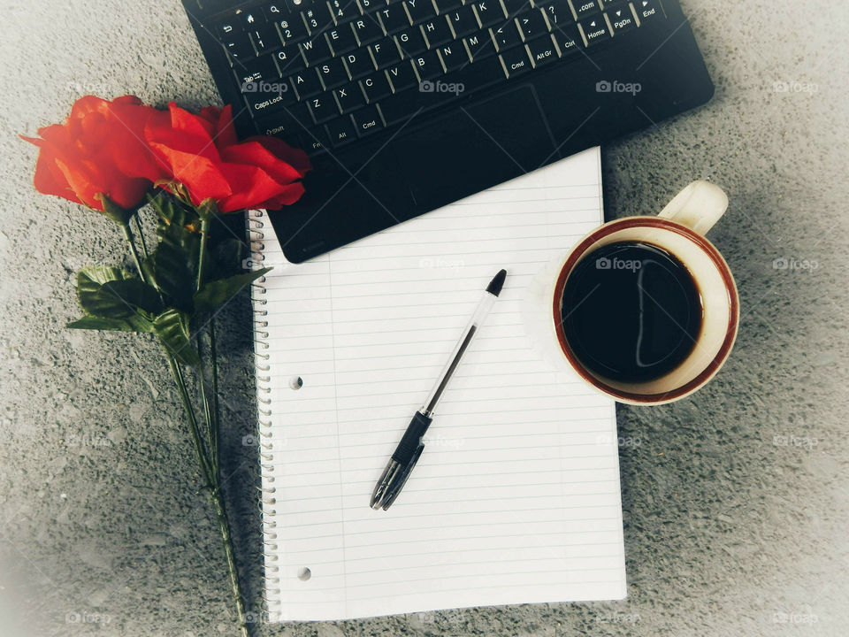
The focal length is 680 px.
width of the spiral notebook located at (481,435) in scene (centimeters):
20
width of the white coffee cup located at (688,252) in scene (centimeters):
9
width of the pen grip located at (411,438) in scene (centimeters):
1
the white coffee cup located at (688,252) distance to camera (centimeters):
33
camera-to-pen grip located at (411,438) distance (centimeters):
38
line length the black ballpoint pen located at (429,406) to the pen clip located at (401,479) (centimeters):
4
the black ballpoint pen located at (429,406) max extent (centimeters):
15
